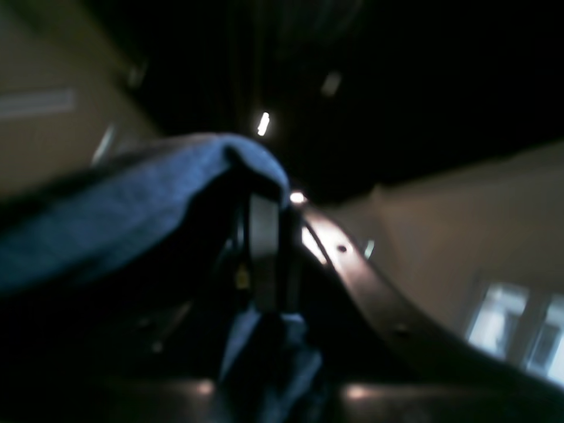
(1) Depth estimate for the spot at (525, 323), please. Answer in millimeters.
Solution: roughly 1755 millimeters
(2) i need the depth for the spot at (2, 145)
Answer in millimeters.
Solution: roughly 2661 millimeters
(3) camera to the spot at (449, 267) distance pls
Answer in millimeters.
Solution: roughly 2341 millimeters
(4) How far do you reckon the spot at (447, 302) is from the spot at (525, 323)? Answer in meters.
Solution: roughly 0.510 meters
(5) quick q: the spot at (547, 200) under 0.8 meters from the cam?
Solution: no
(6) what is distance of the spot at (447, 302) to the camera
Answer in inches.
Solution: roughly 87.9 inches
